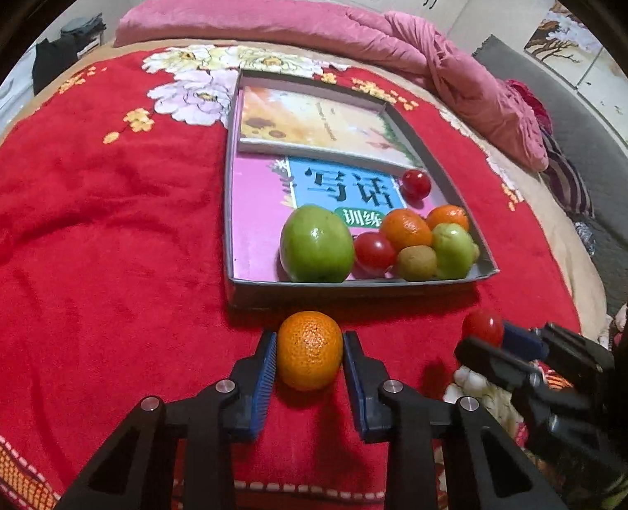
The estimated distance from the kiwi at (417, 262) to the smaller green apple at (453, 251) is 42 mm.
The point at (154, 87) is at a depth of 223 mm.
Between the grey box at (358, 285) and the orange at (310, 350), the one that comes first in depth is the orange.
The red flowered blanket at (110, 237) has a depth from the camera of 136 mm.
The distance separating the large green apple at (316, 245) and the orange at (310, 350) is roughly 55 mm.
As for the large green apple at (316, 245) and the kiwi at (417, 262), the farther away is the kiwi.
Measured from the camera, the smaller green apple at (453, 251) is 170 mm away.
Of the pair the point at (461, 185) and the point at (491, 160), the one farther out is the point at (491, 160).
